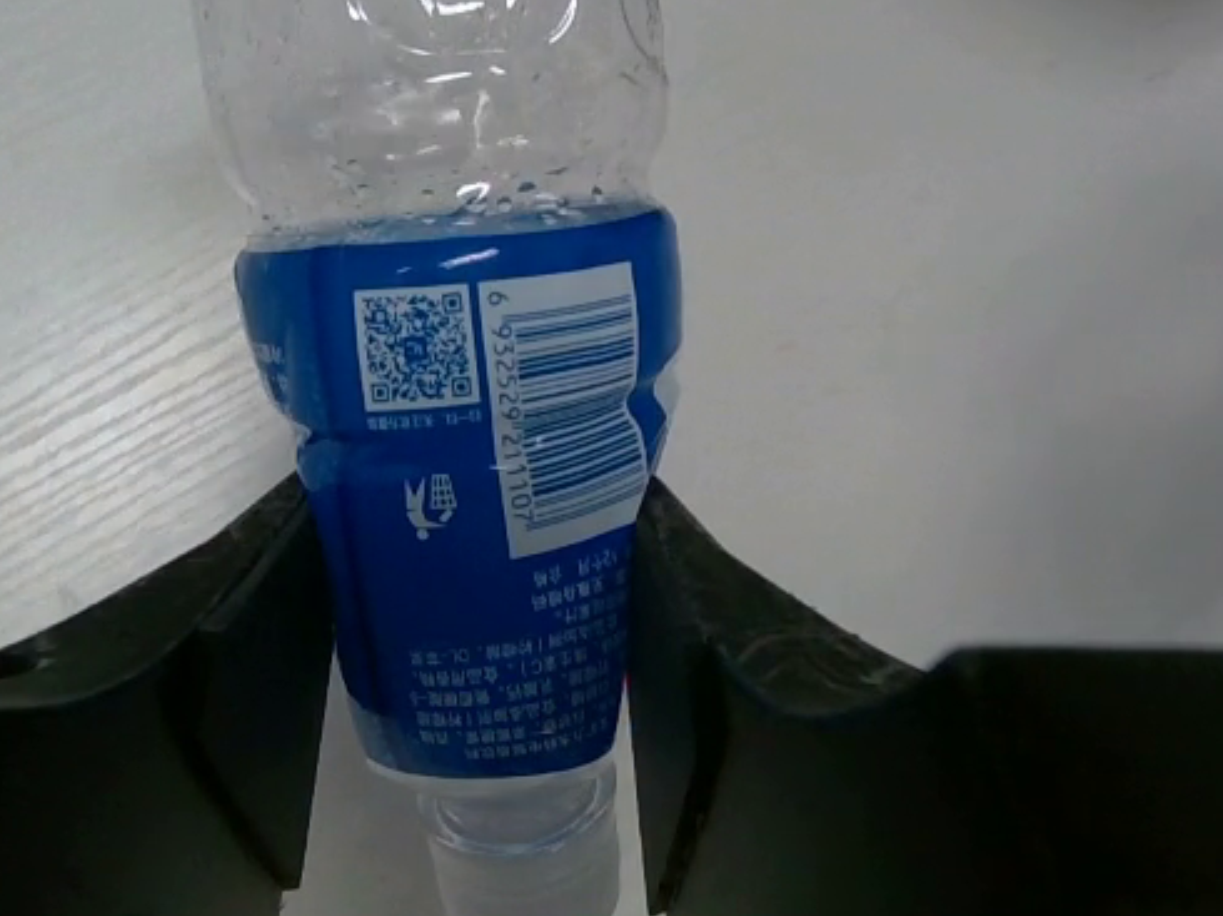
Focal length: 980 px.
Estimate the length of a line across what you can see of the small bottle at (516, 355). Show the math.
Actual size: about 5.1 cm
Opposite edges: (263, 375), (678, 343)
Apparent size = sqrt((678 - 263)^2 + (375 - 343)^2) = 416 px
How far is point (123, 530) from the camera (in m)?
0.247
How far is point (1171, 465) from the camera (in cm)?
34.6
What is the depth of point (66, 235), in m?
0.254
